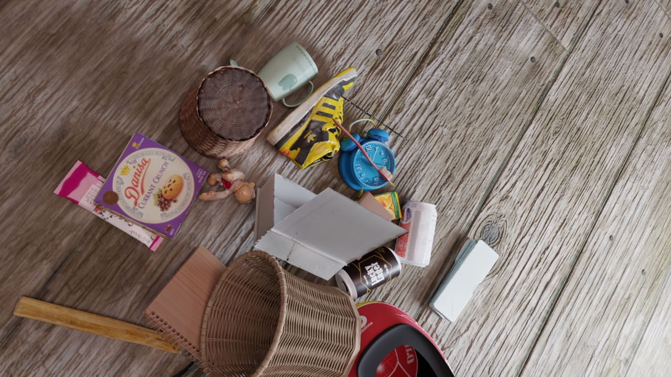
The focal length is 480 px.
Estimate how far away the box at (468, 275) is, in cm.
111.4
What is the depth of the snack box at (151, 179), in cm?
86.2
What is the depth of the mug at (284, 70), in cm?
95.5
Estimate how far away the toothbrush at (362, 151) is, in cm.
96.3
